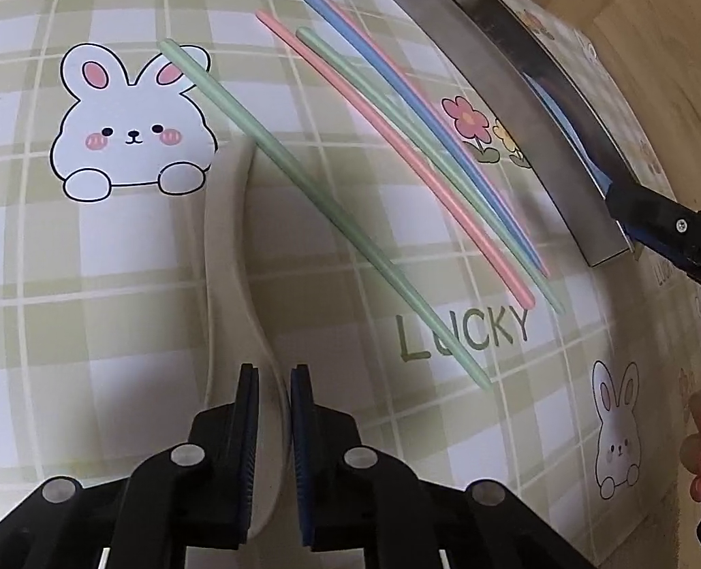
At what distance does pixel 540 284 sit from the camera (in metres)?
0.234

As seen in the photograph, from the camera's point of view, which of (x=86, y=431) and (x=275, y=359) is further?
(x=275, y=359)

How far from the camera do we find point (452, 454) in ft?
0.563

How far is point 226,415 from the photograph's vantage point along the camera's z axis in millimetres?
90

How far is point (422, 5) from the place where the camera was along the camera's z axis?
26.8 centimetres

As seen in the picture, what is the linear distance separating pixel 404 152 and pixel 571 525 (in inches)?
9.38

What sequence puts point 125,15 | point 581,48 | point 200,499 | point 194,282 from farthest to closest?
1. point 581,48
2. point 125,15
3. point 194,282
4. point 200,499

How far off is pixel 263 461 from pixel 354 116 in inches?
6.71

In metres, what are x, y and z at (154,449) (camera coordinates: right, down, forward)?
(-0.062, 0.056, 0.119)

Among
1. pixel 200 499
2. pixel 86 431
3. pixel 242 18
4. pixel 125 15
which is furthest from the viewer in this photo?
pixel 242 18

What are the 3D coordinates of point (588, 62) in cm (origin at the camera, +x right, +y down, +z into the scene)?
(38.8, -32.9, 50.9)

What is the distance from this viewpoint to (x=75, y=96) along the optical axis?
0.141m

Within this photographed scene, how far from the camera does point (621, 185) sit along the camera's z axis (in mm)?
154

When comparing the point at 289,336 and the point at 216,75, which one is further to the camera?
the point at 216,75

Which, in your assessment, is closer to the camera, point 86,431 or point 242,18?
point 86,431

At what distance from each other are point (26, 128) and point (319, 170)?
13.3 cm

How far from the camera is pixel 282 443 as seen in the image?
5.55 inches

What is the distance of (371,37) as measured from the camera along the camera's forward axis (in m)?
0.246

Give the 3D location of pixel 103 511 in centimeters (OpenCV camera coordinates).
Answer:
(-4.4, 4.4, 6.0)

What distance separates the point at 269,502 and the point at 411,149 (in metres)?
0.178

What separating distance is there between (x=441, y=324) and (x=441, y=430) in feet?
0.153

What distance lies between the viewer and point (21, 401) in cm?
10.2

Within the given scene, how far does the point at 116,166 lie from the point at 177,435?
106 mm
